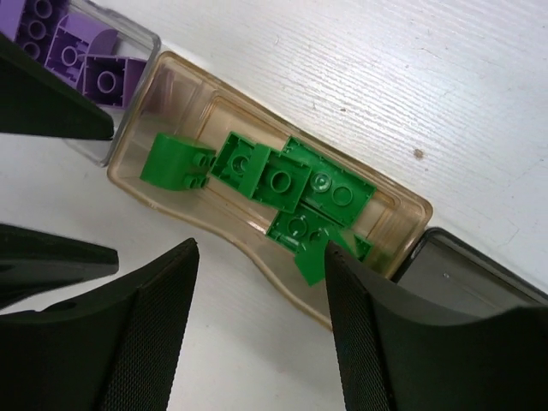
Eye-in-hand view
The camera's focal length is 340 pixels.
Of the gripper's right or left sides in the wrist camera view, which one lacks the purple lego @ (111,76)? Right
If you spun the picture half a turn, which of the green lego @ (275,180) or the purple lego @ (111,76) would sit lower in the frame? The purple lego
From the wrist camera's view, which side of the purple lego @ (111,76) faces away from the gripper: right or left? Left
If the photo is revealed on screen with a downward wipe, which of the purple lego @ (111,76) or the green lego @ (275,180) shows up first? The purple lego
